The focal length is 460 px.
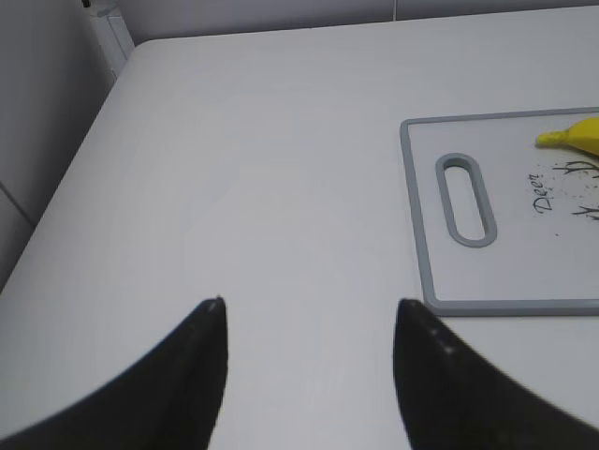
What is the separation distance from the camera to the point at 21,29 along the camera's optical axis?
19.06 inches

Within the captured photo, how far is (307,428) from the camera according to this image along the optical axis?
309 mm

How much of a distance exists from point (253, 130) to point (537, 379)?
360 millimetres

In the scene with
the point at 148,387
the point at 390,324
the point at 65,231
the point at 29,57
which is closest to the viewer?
the point at 148,387

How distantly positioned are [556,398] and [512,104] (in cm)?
30.9

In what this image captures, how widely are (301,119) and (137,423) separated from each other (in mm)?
473

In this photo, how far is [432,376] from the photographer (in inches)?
3.51

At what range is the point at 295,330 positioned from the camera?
0.355m

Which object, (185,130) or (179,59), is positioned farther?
(179,59)

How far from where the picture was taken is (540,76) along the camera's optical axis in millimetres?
519

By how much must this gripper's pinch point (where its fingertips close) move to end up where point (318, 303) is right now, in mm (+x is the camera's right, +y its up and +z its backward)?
(11, -41, -248)

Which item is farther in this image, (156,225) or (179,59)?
(179,59)

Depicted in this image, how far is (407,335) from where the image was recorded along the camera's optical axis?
0.105 metres

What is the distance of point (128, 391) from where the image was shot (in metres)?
0.077

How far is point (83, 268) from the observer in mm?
417

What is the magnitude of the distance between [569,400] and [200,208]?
1.100ft

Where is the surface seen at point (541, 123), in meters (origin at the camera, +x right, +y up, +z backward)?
(0.241, 0.088, -0.466)

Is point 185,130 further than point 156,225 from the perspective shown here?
Yes

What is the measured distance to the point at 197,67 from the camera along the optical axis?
2.021ft

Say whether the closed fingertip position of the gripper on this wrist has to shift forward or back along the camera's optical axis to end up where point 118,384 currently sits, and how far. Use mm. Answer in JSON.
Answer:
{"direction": "back", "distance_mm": 41}

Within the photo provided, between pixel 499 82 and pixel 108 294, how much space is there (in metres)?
0.462

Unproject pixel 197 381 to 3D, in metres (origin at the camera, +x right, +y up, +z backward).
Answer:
(-0.021, -0.034, -0.093)

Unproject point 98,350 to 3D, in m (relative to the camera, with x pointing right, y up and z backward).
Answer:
(-0.160, -0.109, -0.363)

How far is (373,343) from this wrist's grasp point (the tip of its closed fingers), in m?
0.236

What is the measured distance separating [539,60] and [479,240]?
11.10 inches

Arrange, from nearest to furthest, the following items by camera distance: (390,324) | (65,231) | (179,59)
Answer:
(390,324)
(65,231)
(179,59)

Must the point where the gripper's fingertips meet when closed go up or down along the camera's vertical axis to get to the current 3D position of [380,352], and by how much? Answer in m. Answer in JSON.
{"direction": "down", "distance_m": 0.071}
